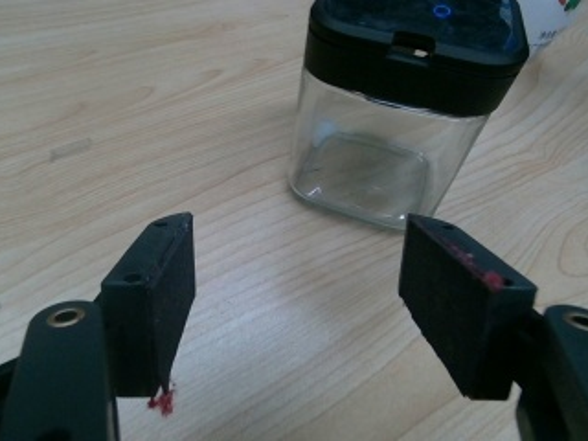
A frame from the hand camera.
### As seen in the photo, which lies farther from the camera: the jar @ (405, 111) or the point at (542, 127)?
The point at (542, 127) is the more distant one.

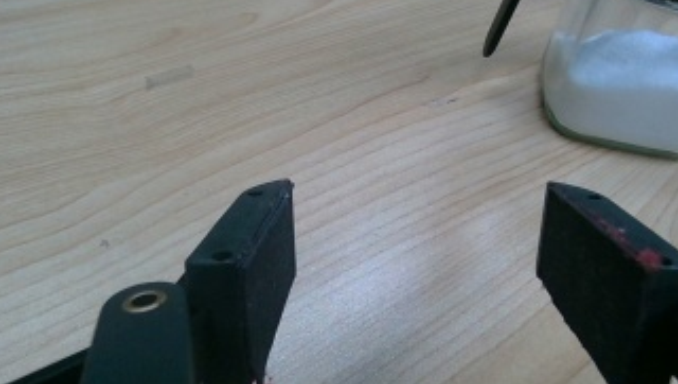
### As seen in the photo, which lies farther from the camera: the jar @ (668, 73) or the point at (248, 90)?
The point at (248, 90) is the more distant one.

